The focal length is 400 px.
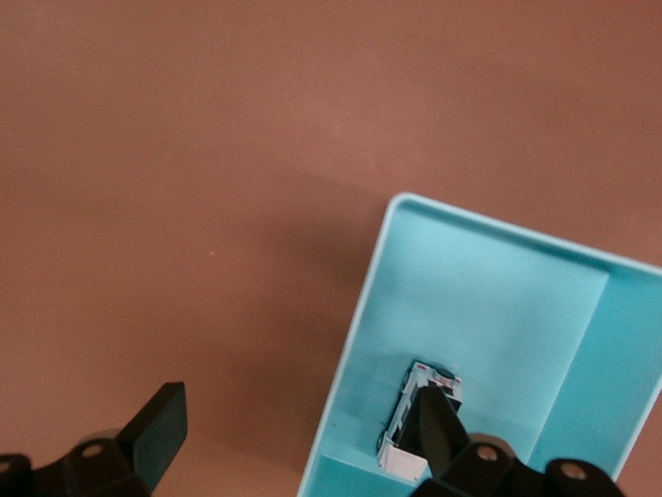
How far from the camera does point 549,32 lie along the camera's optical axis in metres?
0.37

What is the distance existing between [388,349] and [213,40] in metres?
0.36

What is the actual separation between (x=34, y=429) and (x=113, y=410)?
4.39 inches

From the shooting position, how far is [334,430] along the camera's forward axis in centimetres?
44.5

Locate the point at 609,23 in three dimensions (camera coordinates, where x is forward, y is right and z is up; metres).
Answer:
(0.361, 0.251, 0.206)

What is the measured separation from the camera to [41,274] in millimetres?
460

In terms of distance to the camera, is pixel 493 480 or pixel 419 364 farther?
pixel 419 364

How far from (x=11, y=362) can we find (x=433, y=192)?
535 millimetres

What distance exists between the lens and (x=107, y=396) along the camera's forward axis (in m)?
0.47

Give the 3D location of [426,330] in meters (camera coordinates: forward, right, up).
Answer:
(0.419, 0.098, -0.084)

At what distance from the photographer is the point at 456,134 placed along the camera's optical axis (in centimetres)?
39.0

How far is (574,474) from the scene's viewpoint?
0.09m

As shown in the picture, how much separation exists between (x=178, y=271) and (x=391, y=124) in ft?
0.91

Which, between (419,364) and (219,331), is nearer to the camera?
(419,364)

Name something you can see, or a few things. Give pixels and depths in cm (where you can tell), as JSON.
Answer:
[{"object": "bin", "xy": [465, 300], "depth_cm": 41.1}, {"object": "jeep", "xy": [429, 378]}]

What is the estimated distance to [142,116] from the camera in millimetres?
419

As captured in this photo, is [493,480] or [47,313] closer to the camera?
[493,480]

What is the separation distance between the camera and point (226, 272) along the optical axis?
435 millimetres
